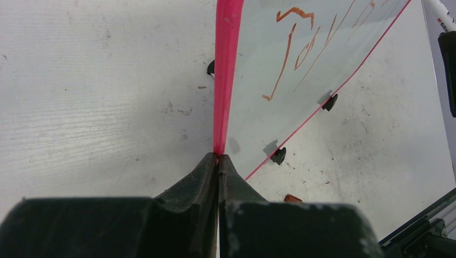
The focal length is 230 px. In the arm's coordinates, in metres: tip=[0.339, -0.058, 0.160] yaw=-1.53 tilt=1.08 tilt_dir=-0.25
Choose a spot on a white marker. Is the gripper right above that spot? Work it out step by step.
White marker: pixel (441, 12)
Going straight down, the gripper lands at: (163, 158)
Error right in the image: about 0.217 m
Error up in the image: about 0.144 m
Image right, in the arm's axes = (cos(yaw), sin(yaw)) = (cos(-1.53), sin(-1.53)) = (0.041, -0.999)
Image up, in the arm's axes = (-sin(yaw), cos(yaw)) = (0.999, 0.041)
Move = error right * image right + error up * image up = 0.217 * (0.041, -0.999) + 0.144 * (0.999, 0.041) = (0.153, -0.211) m
New position = tip + move = (0.339, -0.058) + (0.153, -0.211) = (0.492, -0.269) m
Length of the move = sqrt(0.153^2 + (-0.211)^2) = 0.261 m
Lined up (within 0.02 m)? 0.261 >= 0.02, so no
